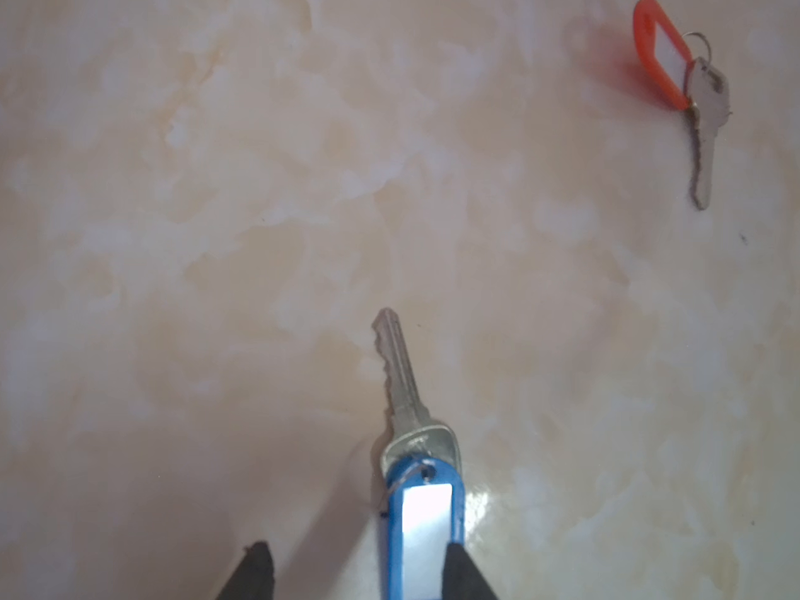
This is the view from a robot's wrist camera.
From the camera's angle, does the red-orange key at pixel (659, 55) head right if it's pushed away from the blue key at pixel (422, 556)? yes
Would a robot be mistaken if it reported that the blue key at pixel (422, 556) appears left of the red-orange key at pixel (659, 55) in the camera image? no
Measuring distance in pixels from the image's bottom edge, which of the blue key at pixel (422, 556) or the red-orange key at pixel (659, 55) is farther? the red-orange key
